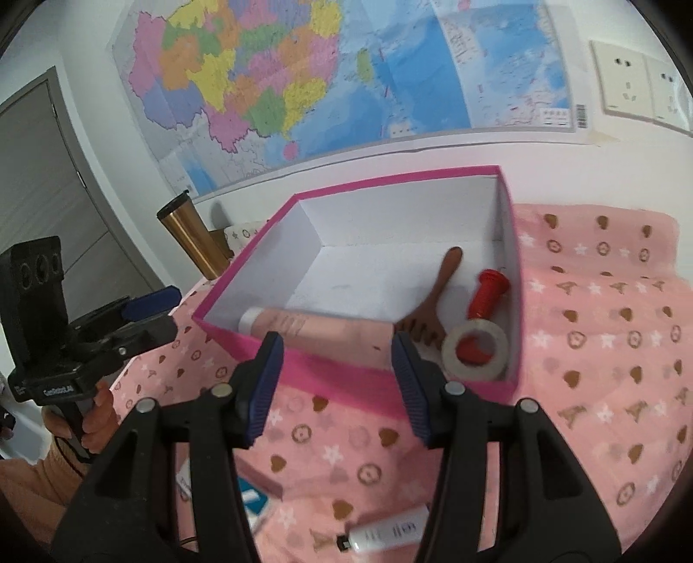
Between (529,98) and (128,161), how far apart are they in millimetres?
1128

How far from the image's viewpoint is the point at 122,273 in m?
1.09

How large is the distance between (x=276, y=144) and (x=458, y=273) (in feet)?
1.10

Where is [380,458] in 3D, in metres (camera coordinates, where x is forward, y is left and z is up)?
(0.178, -0.036, -0.155)

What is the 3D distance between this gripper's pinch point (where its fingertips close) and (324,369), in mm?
48

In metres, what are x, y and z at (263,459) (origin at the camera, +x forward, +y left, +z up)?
(0.207, 0.071, -0.185)

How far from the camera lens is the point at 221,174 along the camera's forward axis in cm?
50.9

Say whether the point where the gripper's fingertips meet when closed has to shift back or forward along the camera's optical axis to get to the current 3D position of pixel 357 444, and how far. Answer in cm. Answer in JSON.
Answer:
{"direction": "forward", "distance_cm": 6.6}

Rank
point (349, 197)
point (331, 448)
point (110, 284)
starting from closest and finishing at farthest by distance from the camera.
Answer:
point (331, 448) → point (349, 197) → point (110, 284)

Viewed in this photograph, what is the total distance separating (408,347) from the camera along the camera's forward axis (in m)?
0.10

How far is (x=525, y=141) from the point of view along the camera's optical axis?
219 mm

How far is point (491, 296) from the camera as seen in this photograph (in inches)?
8.75

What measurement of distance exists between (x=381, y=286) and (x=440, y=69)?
0.894ft

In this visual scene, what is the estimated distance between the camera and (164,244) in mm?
1032

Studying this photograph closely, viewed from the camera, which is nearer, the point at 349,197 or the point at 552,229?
the point at 552,229

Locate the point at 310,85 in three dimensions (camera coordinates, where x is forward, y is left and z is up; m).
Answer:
(0.295, 0.035, 0.250)

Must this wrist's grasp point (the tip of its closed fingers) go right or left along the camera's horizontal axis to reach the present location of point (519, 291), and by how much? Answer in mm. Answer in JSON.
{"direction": "right", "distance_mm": 112}

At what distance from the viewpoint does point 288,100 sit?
1.067 ft

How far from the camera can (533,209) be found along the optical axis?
0.25 metres

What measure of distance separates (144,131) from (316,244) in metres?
0.63

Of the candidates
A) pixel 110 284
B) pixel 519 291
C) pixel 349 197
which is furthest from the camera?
pixel 110 284

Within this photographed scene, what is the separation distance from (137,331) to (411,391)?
14.8 centimetres

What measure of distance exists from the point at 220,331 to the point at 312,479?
158 mm

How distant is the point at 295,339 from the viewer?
9.75 inches

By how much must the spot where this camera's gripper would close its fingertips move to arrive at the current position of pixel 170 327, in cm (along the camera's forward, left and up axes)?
(0.6, 10.0, 0.3)

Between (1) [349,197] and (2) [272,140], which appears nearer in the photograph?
(1) [349,197]

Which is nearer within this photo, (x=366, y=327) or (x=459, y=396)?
(x=459, y=396)
